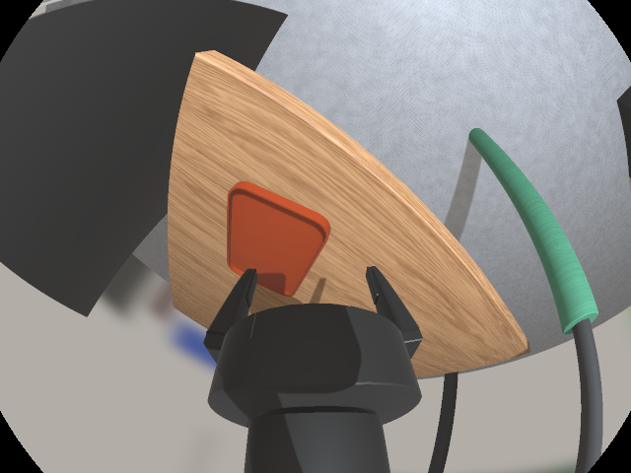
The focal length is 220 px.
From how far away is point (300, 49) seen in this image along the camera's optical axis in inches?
29.64

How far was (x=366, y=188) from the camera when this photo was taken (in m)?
0.185

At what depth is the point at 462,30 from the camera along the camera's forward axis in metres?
0.478

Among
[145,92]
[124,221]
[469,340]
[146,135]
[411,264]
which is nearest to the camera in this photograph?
[411,264]

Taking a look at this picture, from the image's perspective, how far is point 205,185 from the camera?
23.9 centimetres

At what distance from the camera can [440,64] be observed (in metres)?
0.631

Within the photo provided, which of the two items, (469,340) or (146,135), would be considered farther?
(146,135)

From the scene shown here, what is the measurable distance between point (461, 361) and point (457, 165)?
0.902 metres

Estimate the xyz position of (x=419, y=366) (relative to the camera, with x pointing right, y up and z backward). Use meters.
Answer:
(0.280, -0.349, -0.489)

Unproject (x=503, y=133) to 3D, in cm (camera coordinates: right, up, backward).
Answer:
(88.0, 48.3, -71.1)

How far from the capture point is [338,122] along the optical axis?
38.34 inches

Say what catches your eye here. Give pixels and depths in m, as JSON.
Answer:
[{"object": "tray", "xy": [272, 236], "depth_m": 0.264}]

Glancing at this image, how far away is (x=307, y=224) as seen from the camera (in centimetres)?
23.2

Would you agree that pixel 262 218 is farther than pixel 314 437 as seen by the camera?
Yes

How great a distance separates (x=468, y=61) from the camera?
568 millimetres

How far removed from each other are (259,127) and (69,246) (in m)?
0.734

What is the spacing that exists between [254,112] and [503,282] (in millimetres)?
1998

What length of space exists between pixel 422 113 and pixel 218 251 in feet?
3.205
